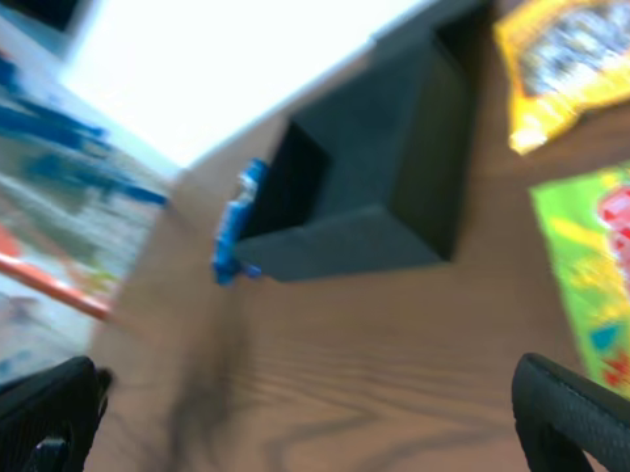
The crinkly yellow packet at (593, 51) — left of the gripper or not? No.
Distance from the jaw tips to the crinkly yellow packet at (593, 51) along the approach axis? Approx. 235 mm.
